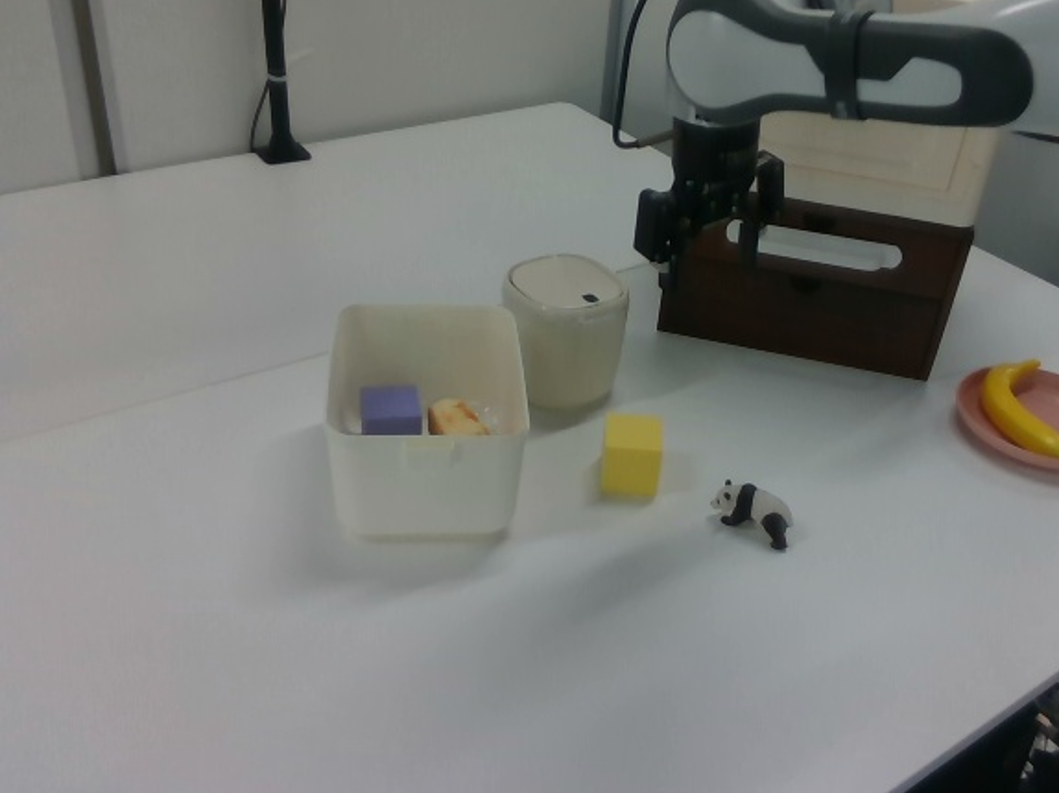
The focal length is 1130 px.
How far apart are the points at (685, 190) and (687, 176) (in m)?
0.014
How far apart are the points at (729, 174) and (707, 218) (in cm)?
5.3
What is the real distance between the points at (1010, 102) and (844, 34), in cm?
10.9
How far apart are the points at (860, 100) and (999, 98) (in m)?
0.086
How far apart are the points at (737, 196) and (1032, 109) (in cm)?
35.0
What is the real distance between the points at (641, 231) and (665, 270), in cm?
4.4
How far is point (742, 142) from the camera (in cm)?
92.5
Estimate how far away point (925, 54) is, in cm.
66.3
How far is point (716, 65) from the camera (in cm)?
74.7
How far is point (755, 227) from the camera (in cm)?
102.5
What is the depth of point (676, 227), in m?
0.987
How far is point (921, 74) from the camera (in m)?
0.669
